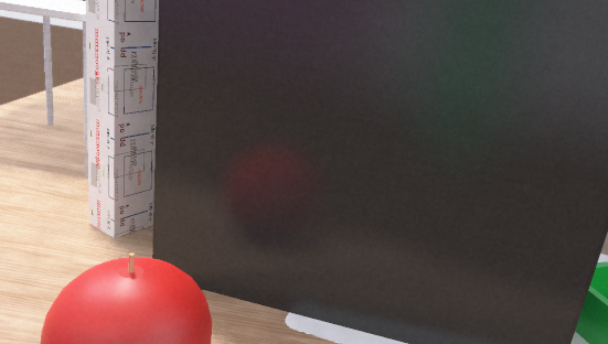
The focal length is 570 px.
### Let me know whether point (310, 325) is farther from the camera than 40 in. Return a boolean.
False

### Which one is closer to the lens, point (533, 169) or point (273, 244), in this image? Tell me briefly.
Point (533, 169), by the look of it.

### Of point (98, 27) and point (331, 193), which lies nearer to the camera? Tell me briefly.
The nearer one is point (331, 193).

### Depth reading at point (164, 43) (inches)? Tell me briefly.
Roughly 14.5 in.

